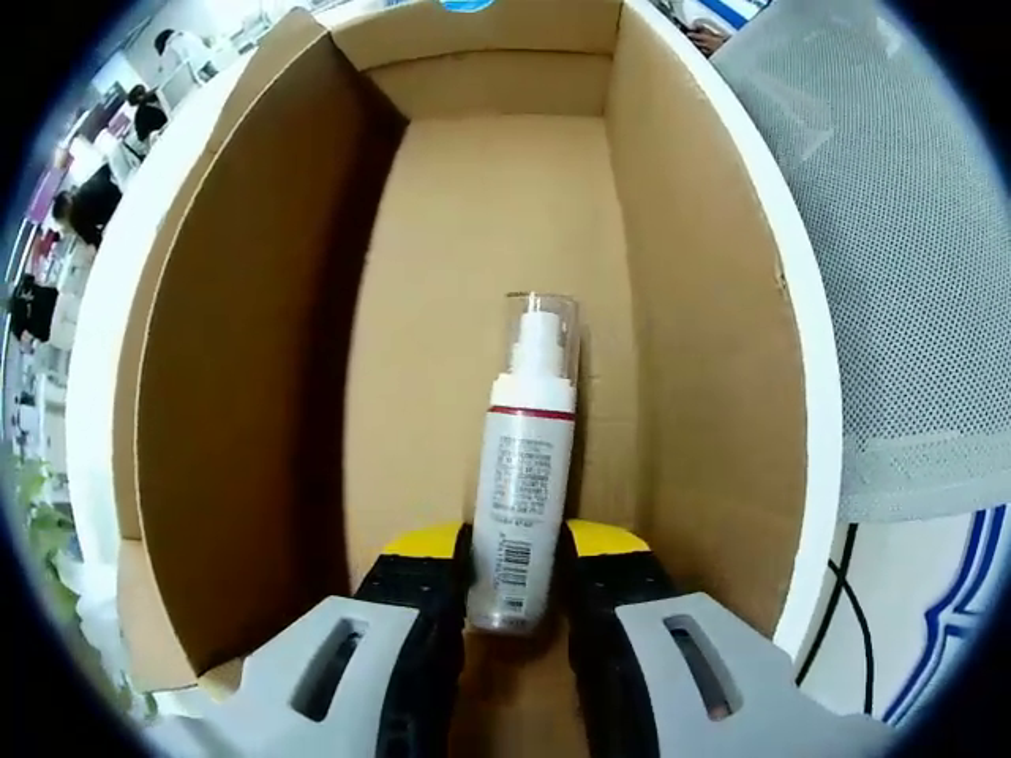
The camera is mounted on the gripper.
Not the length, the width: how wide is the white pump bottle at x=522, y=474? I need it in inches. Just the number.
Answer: 1.1
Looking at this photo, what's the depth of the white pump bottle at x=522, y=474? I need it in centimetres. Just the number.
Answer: 10.0
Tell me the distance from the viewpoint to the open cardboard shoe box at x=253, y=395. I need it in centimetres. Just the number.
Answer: 9.3
